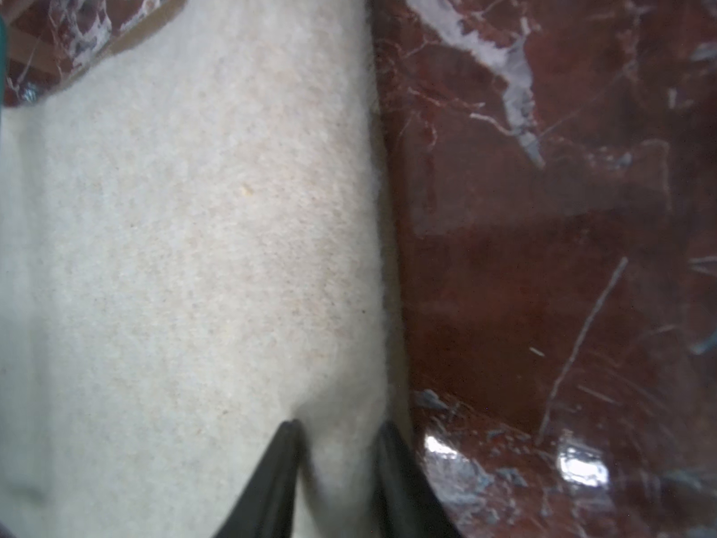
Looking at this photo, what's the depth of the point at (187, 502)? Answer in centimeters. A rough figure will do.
11 cm

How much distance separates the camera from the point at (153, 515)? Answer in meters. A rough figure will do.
0.12 m

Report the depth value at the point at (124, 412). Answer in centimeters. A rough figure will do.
13 cm

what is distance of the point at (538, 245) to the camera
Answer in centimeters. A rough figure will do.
10 cm

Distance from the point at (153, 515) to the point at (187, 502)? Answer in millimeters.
25 mm

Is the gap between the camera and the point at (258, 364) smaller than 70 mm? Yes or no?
no

